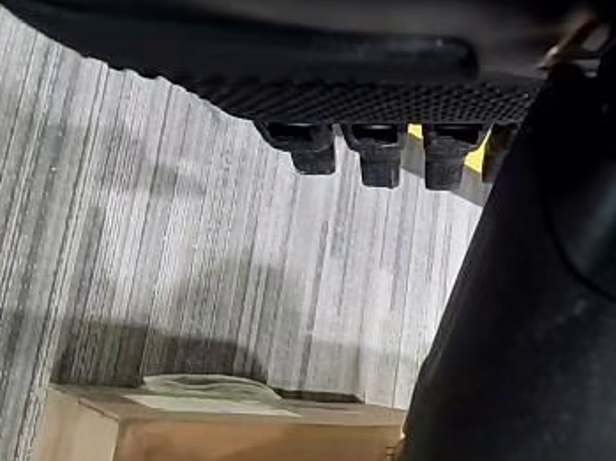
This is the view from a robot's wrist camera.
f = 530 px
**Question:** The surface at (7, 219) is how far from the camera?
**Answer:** Depth: 52.8 cm.

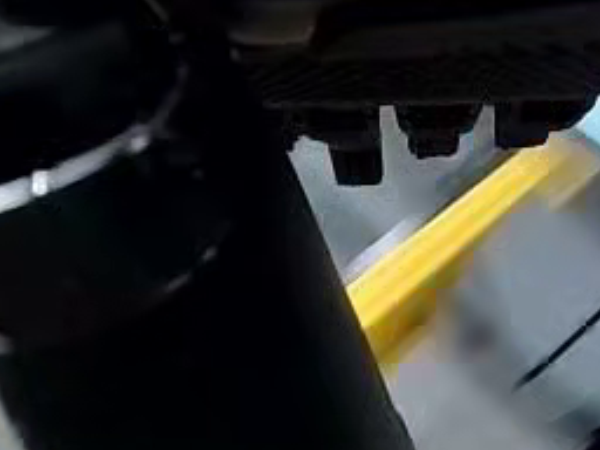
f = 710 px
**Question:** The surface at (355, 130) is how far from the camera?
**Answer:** Depth: 11.1 cm.

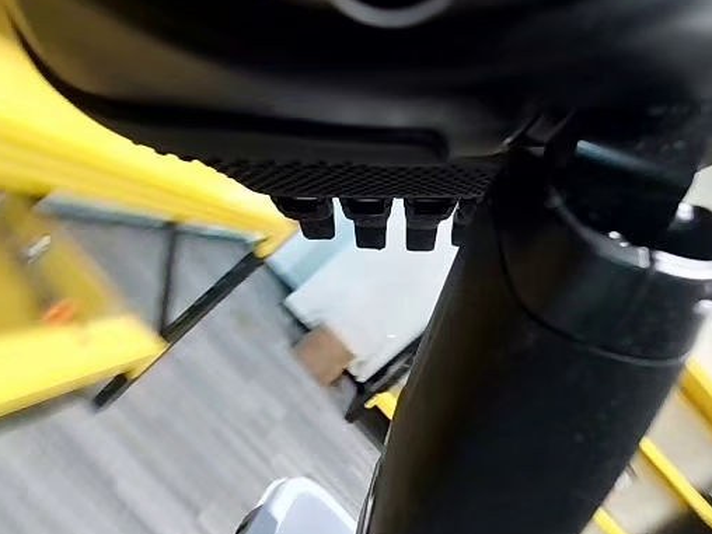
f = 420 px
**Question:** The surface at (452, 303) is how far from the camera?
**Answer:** Depth: 7.0 cm.

